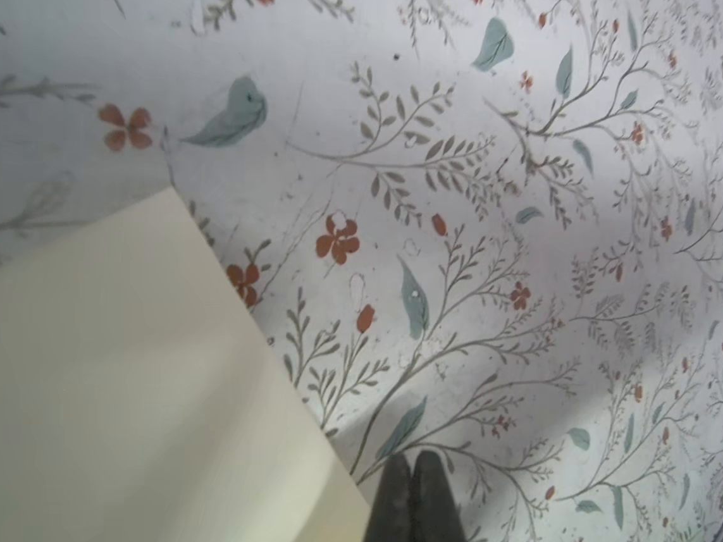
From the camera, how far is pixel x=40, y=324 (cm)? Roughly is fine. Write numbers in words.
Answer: Eleven centimetres
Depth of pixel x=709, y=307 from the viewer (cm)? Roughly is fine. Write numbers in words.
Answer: Thirty-four centimetres
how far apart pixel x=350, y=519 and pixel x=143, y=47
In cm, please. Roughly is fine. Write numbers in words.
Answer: Fifteen centimetres
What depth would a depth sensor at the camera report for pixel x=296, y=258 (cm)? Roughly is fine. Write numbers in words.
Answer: Fourteen centimetres
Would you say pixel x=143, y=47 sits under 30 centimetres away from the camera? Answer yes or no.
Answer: Yes
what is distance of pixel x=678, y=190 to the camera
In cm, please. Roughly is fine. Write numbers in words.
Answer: Thirty-one centimetres
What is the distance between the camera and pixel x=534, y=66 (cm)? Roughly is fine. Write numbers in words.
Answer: Twenty-one centimetres
